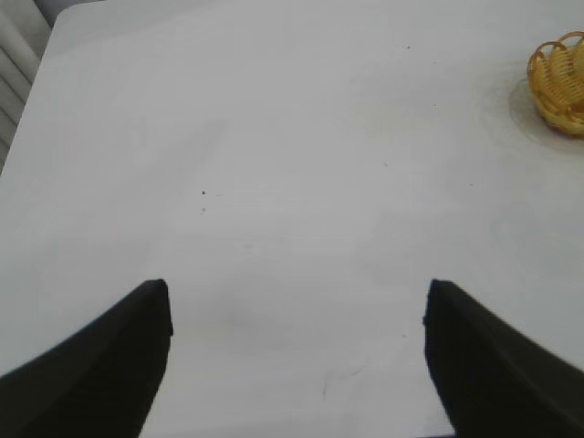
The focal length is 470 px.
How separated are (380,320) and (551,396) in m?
0.29

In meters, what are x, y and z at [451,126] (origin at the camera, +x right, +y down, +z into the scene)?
(0.149, -0.079, 0.461)

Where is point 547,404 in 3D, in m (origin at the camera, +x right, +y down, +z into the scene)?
(0.036, 0.029, 0.069)

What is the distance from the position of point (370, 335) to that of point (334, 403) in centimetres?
5.5

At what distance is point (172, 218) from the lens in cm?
42.1

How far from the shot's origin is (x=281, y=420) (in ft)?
1.05

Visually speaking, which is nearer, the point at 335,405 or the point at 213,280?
the point at 335,405

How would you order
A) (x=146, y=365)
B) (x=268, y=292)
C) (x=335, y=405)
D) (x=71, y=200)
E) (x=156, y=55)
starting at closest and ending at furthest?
(x=146, y=365) → (x=335, y=405) → (x=268, y=292) → (x=71, y=200) → (x=156, y=55)

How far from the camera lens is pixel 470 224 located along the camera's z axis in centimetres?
39.7

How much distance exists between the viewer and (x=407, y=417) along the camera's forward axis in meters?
0.32

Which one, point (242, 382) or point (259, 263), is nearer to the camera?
point (242, 382)

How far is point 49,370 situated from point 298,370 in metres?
0.28

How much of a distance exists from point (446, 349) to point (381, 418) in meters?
0.24

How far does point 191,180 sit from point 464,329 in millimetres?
375

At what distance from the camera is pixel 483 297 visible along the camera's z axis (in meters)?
0.36

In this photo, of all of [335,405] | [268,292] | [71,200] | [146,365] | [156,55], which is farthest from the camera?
[156,55]

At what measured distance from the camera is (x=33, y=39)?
0.68m

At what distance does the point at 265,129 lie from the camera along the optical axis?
476 millimetres

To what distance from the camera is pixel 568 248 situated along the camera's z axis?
37.7 cm

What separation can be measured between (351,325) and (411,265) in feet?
0.23

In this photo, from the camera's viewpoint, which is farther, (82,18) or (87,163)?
(82,18)

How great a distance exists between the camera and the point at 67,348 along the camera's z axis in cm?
8.7

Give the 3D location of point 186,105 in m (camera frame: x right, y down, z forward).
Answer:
(-0.119, -0.109, 0.505)
